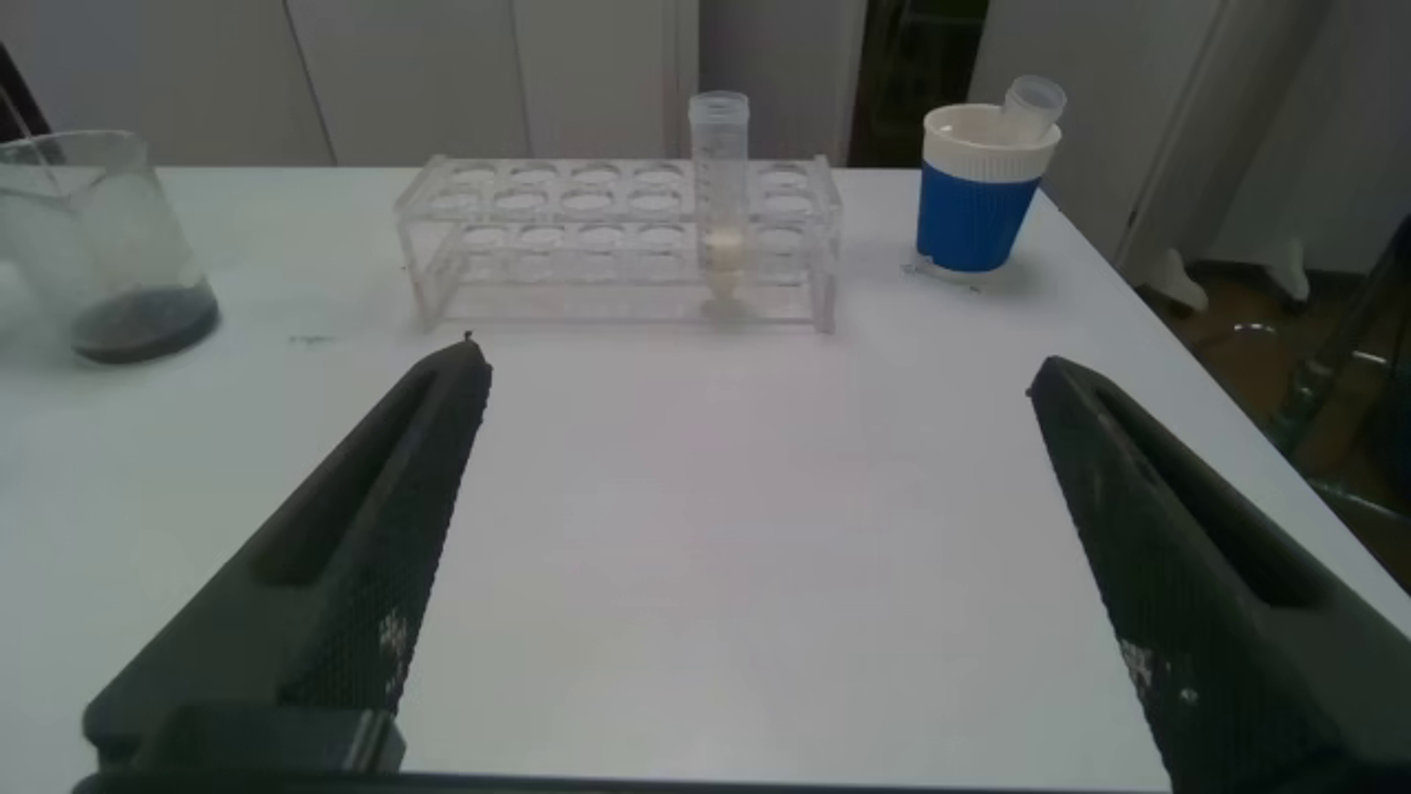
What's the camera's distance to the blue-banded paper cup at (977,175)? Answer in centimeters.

The blue-banded paper cup at (977,175) sits about 40.7 cm away.

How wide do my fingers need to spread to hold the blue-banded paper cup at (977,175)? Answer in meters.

Looks like 0.063 m.

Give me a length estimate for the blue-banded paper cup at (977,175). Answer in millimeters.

It's about 104 mm long.

